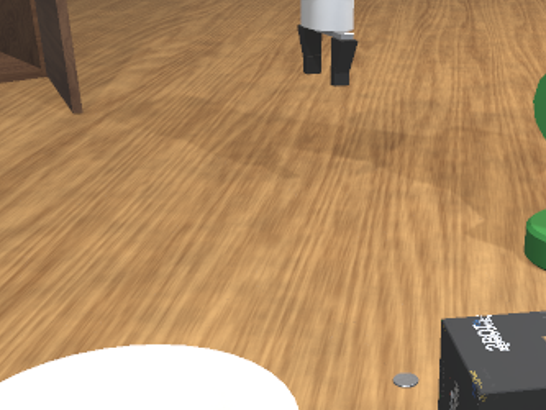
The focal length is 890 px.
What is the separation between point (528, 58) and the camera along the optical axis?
5.782 feet

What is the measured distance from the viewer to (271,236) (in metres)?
0.928

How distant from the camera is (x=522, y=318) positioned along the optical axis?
530mm

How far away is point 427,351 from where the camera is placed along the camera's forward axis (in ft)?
2.259

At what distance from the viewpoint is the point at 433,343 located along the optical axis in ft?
2.298

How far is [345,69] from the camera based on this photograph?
3.186ft

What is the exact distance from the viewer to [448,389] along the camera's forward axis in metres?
0.527
